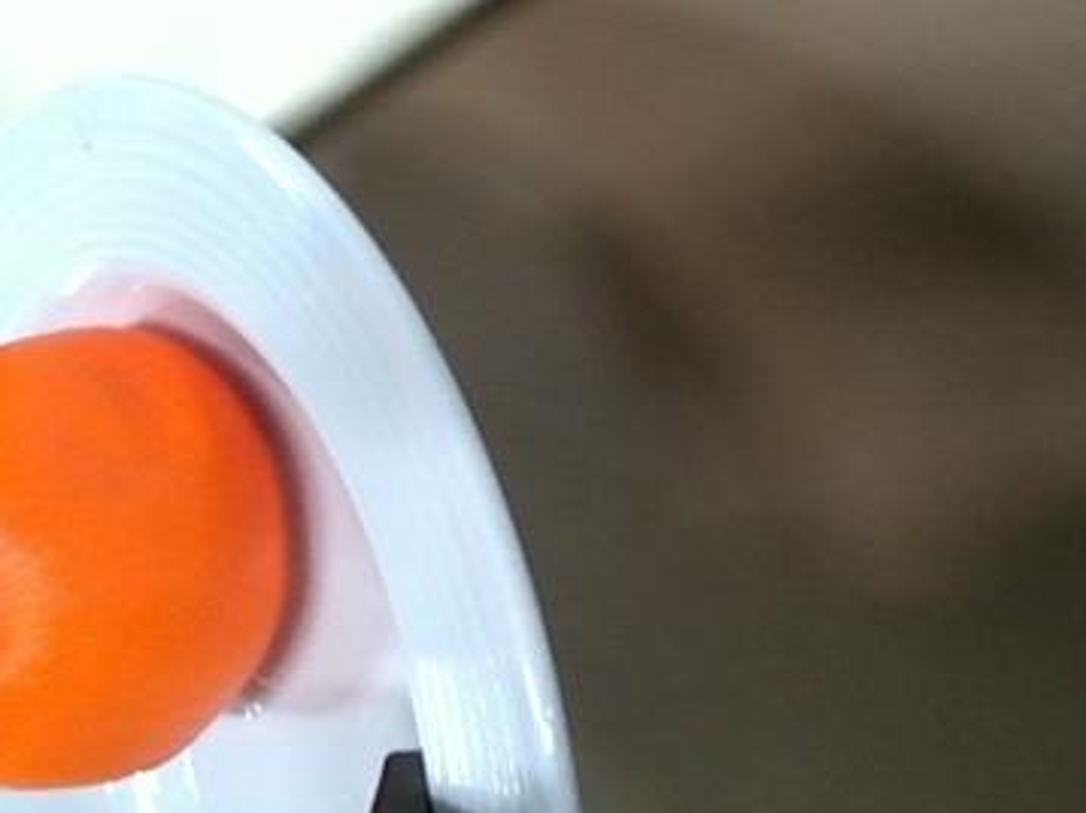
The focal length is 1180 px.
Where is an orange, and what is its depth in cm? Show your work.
Position in the image: (80, 550)
Edge pixels: (52, 334), (105, 777)
Apparent span = √((105 − 52)² + (777 − 334)²) = 446 px
True span ≈ 6.3 cm
Depth = focal length × true span ÷ apparent span = 1180 × 6.3 ÷ 446 = 16.7 cm
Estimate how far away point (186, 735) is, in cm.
17.1
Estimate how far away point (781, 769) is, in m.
0.217
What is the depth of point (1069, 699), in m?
0.170
